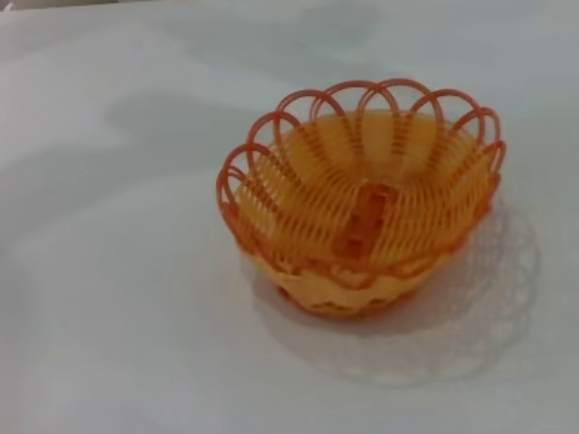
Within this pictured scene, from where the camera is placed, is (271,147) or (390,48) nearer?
(271,147)

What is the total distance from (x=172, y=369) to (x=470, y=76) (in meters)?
0.334

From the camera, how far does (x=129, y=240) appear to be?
44.0 cm

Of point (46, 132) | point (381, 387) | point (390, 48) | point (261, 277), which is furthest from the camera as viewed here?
point (390, 48)

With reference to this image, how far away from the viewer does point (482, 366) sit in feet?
1.205

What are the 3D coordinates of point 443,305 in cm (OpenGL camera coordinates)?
(6.8, -3.9, -40.0)

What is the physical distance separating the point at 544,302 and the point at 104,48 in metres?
0.381

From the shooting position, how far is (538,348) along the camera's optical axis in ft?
1.235

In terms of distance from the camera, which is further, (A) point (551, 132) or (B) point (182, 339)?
(A) point (551, 132)

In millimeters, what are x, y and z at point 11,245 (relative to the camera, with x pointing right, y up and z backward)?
(-136, -14, -435)

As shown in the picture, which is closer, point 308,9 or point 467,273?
point 467,273

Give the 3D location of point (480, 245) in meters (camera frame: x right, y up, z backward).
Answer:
(0.092, -0.014, -0.438)

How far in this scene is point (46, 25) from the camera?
680 millimetres

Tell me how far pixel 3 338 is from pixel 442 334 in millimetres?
185

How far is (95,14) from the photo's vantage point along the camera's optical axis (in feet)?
2.302

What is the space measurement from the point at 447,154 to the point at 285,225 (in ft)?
0.302

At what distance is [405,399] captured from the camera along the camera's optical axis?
352 mm

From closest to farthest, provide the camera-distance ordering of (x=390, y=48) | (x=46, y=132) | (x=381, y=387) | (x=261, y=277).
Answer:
(x=381, y=387) → (x=261, y=277) → (x=46, y=132) → (x=390, y=48)

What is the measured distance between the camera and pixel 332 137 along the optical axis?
18.31 inches

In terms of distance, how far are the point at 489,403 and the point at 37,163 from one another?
0.286 m

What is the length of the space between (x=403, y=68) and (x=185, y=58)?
152mm

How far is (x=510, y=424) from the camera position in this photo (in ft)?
1.121

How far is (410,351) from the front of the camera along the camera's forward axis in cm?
37.5
